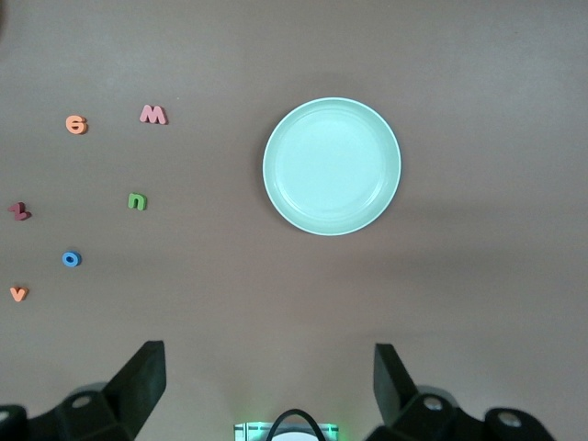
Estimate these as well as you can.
Input: The surface at column 361, row 62 is how far from the camera, in inches? Just the number.
Output: 19.5
Input: Guess how far the surface at column 388, row 306 is from the lens. Answer in inches. Just the number.
Output: 23.3
Input: Which is the more distant of the surface at column 218, row 92 and the surface at column 321, row 345?
Output: surface at column 321, row 345
Input: In this image, is the surface at column 356, row 118 over 39 inches away from the camera? Answer yes or no.
Output: no
Input: distance from camera to the surface at column 368, row 382, in inches? Just the number.
Output: 24.8
